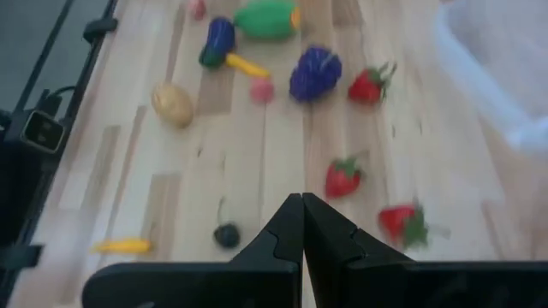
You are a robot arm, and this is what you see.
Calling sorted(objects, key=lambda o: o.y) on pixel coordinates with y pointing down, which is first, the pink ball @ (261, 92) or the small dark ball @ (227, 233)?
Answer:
the pink ball
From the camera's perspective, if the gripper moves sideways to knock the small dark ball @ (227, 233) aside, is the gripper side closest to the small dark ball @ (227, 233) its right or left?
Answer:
left
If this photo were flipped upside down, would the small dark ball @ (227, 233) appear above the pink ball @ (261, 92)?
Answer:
yes
